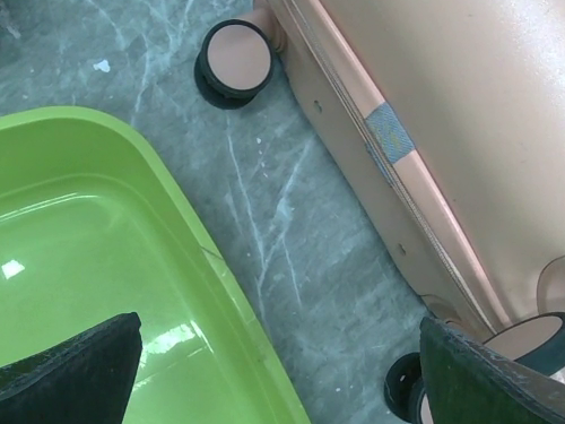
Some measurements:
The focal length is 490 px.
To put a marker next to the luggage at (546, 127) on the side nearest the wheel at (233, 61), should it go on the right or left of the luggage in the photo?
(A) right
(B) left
B

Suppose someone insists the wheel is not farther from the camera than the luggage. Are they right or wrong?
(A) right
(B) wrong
B

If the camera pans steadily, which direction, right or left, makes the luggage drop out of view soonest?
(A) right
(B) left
B

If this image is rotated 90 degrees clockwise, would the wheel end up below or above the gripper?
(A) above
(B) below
A

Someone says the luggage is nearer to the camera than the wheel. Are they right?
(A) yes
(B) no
A

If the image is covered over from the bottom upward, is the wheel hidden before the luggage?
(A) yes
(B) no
B

